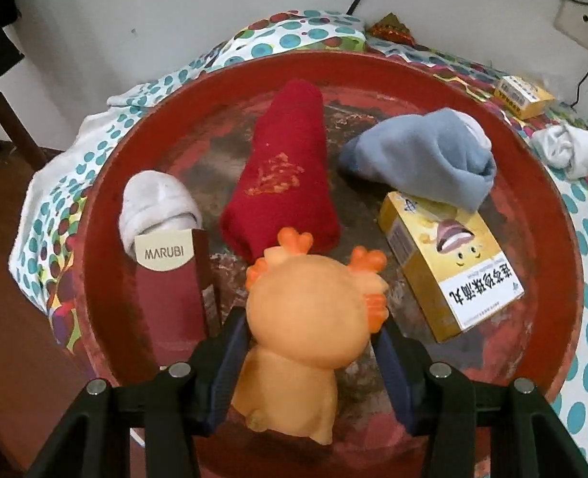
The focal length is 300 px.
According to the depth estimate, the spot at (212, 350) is nine centimetres from the camera.
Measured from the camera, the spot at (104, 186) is sixteen centimetres away.
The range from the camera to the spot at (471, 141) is twelve centimetres.
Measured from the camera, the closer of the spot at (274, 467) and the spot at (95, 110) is the spot at (274, 467).
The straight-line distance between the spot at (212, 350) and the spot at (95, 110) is ninety-four centimetres.
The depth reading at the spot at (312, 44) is twenty-seven centimetres.
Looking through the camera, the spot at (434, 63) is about twenty-nine centimetres away.
